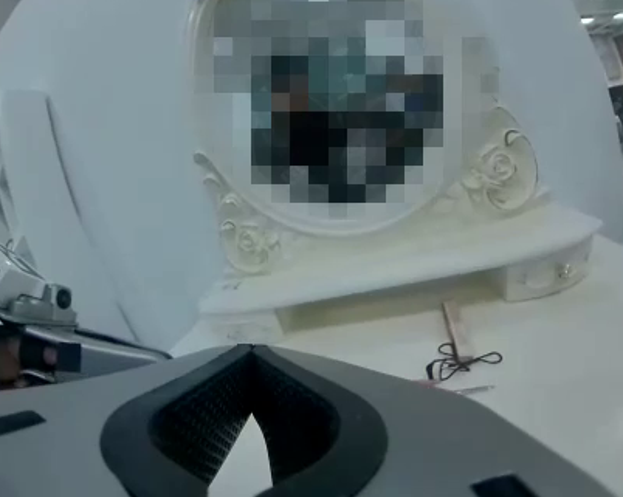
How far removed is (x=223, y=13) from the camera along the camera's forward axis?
34.1cm

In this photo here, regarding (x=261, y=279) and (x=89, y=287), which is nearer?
(x=261, y=279)

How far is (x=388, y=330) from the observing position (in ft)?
1.277

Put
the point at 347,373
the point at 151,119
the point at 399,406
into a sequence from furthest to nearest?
the point at 151,119
the point at 347,373
the point at 399,406

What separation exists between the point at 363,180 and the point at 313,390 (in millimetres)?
427

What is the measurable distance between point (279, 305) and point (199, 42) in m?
0.577

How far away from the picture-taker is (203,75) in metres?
0.396

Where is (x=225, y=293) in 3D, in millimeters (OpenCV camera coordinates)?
(-189, 104, 495)

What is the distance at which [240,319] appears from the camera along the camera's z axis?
426 mm

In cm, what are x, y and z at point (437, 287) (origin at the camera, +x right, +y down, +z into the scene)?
(24.6, 7.6, 44.6)

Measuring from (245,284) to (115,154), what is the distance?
609 millimetres

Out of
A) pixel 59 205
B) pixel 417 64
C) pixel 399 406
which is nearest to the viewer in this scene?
pixel 399 406

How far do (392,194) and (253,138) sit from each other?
0.302 metres

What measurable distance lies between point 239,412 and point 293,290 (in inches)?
13.36

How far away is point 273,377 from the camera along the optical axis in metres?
0.086

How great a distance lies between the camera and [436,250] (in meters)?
0.406

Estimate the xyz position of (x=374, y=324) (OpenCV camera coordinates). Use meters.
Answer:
(0.113, 0.134, 0.414)

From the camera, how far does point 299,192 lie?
47.4 centimetres

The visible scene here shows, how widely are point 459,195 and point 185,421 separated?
0.480 m

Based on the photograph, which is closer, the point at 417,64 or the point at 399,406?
the point at 399,406

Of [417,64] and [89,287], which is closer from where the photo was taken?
[417,64]

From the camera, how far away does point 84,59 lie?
433 millimetres

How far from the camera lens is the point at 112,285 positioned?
76.5cm
